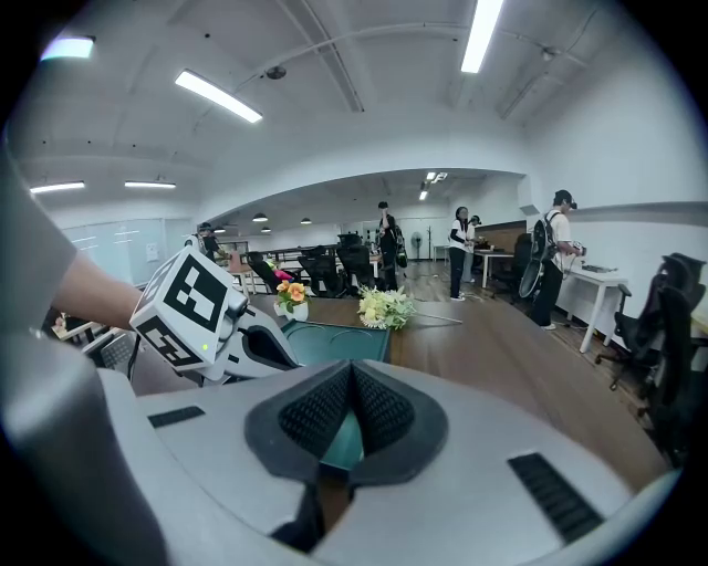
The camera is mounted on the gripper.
**Depth to pixel (414, 165), please.**
approx. 215 centimetres

**I want to know how far pixel (297, 236) is from the camera.**
approx. 483 centimetres

**Pixel (431, 359) is how far from the camera?**
approx. 33 centimetres

